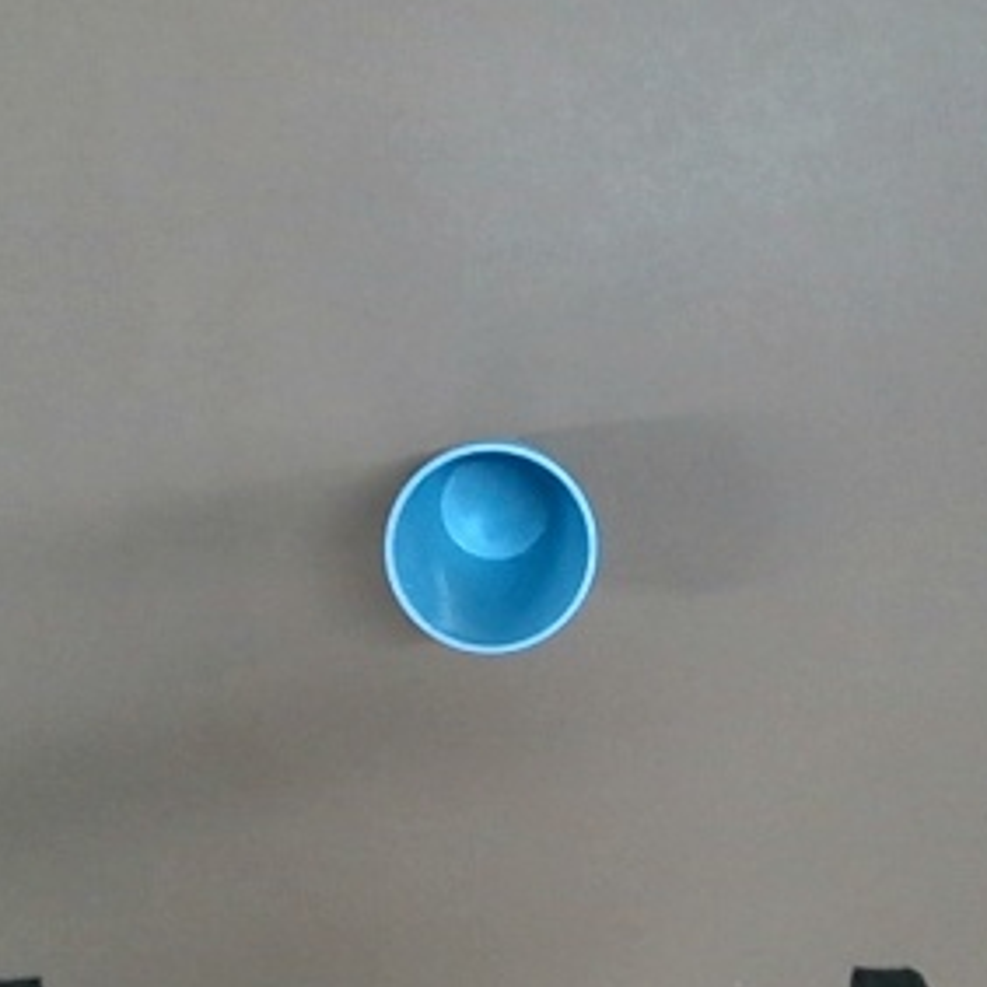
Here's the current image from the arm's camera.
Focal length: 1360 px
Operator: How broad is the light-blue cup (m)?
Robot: Somewhere near 0.089 m.
